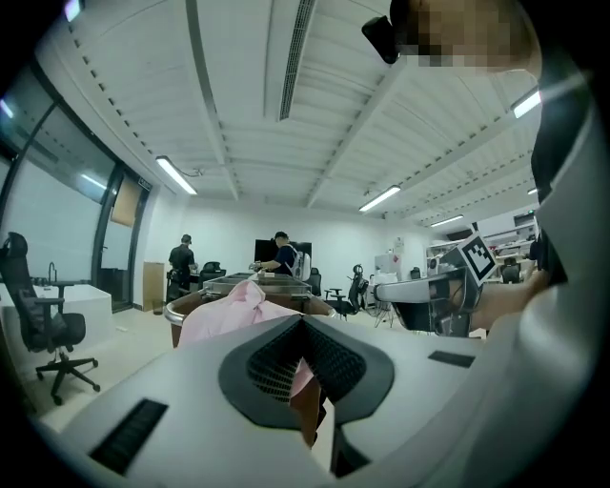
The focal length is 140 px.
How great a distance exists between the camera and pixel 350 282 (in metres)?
3.920

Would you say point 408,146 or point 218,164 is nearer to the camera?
point 408,146

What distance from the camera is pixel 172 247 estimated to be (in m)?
2.792

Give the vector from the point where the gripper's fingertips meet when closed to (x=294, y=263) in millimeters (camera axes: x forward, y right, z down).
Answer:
(1926, -138, 268)

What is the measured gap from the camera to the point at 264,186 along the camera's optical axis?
10.689 ft

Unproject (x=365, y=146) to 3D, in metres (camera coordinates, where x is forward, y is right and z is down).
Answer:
(1.945, 0.992, -1.510)

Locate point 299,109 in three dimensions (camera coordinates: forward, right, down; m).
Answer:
(1.384, -0.040, -1.603)

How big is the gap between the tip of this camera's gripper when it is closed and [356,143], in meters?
2.279

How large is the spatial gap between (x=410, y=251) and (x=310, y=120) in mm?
5433

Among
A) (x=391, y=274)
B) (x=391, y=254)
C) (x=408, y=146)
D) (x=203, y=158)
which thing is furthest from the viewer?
(x=391, y=254)

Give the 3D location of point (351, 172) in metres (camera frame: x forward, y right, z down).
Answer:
(2.647, 0.963, -1.386)

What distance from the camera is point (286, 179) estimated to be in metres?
2.993

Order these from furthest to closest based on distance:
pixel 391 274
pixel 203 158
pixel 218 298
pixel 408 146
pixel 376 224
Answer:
1. pixel 376 224
2. pixel 391 274
3. pixel 203 158
4. pixel 408 146
5. pixel 218 298

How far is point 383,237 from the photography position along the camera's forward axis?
4459 mm

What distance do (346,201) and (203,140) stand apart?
3.646 m

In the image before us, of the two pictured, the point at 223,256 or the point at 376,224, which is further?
the point at 376,224

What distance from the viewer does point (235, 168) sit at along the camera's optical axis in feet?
8.268

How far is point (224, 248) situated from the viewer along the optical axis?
3262 mm

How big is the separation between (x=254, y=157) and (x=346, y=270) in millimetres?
3539

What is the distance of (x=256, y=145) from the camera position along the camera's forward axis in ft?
6.491

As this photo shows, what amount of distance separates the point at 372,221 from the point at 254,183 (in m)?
3.714

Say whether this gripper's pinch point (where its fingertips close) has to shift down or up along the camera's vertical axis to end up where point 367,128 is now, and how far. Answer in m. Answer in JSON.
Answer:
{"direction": "up", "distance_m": 1.474}

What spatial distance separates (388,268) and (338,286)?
1.508 metres

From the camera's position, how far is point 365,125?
1399 millimetres

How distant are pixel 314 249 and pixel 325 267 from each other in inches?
22.94

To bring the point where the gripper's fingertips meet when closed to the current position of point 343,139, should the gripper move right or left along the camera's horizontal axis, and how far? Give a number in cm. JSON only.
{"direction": "right", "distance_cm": 60.0}

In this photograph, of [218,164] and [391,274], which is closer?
[218,164]
